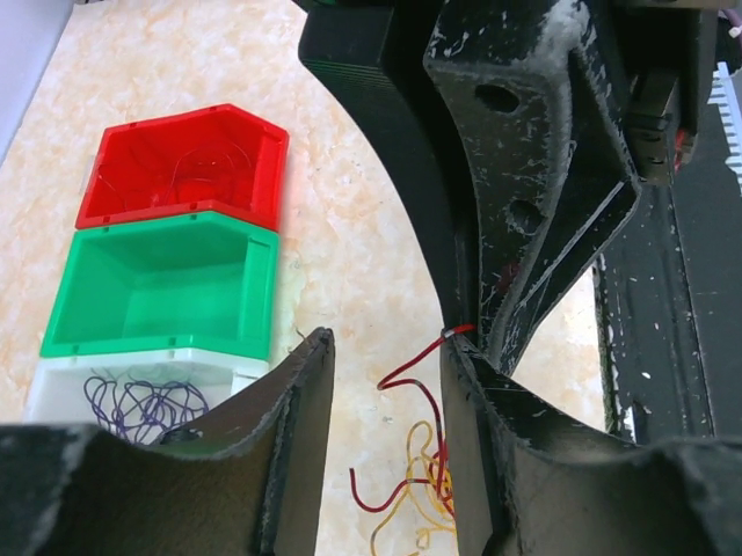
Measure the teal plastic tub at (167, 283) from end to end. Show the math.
Physical size ≈ 18.6 cm
Opposite edges: (60, 284), (273, 286)
Apparent size = √((273 - 60)² + (286 - 284)²) = 213 px
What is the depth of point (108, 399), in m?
0.431
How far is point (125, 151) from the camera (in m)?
0.512
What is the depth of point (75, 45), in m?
0.717
